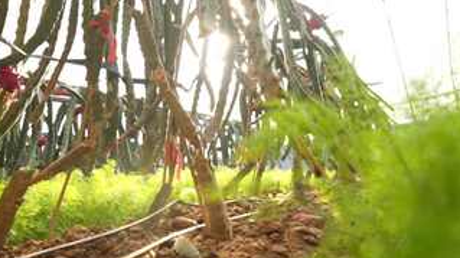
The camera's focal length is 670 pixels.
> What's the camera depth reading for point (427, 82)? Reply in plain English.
1.35 m or so.
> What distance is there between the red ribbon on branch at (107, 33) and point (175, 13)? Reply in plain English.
I'd say 0.83 m.
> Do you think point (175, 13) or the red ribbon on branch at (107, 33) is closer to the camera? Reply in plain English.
The red ribbon on branch at (107, 33), by the look of it.
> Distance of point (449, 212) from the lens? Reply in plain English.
Point (449, 212) sits about 0.95 m away.
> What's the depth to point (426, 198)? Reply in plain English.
It's about 0.97 m away.
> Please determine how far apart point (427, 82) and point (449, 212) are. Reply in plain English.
It's about 0.44 m.
